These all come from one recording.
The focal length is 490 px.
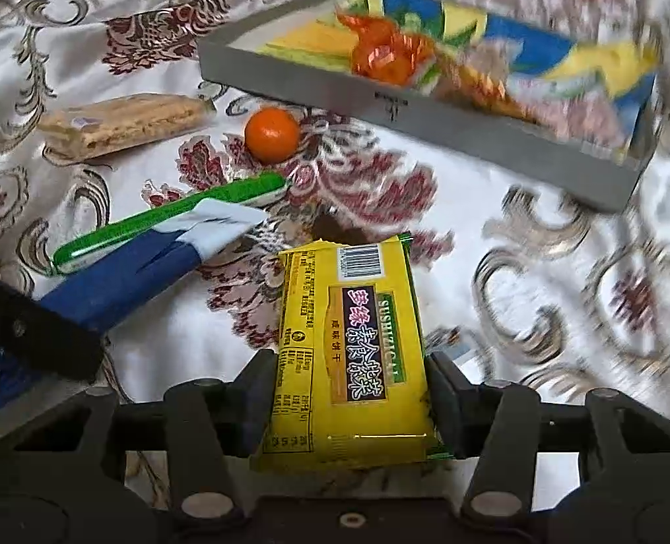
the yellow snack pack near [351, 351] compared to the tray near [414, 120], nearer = yellow snack pack
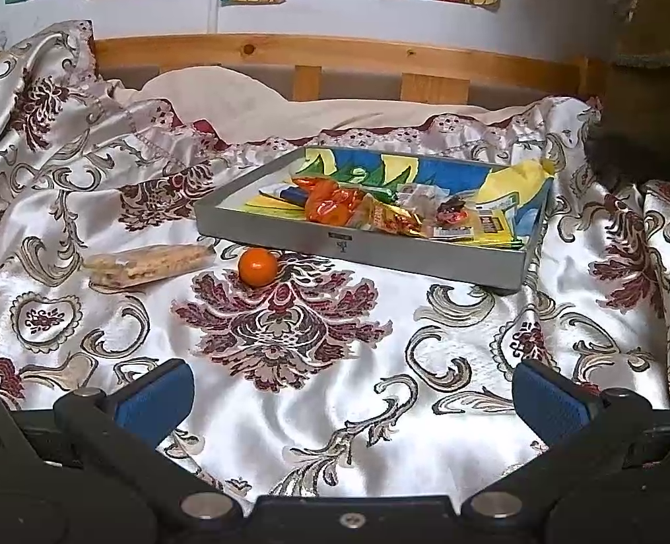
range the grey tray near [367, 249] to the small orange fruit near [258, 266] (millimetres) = 99
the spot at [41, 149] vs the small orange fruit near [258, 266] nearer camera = small orange fruit near [258, 266]
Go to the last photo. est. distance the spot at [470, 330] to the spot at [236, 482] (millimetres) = 217
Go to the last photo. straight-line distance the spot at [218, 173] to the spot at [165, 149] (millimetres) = 103
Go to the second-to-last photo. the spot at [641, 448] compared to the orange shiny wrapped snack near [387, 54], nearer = spot at [641, 448]
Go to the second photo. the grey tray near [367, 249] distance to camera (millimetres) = 445
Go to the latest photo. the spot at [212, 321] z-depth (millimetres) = 388
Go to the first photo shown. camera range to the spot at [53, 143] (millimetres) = 280
